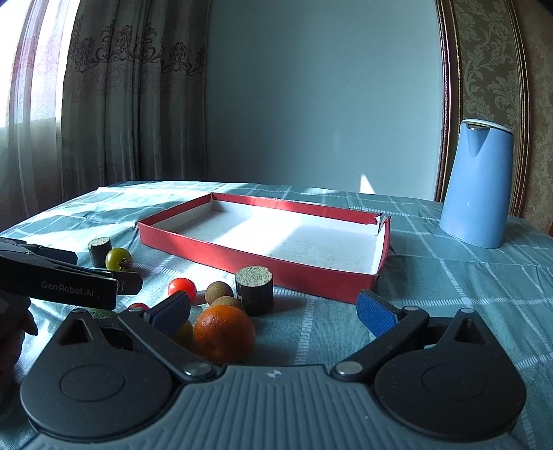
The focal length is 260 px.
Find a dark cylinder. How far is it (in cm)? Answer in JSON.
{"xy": [254, 281], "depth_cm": 21.6}
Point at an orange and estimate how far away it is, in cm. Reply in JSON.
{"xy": [223, 330], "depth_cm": 15.7}
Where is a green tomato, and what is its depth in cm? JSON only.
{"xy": [118, 260], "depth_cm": 25.5}
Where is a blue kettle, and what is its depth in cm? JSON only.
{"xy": [475, 211], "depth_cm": 36.2}
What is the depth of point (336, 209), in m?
0.398
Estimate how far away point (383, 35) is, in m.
0.818
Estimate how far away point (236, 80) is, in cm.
119.7
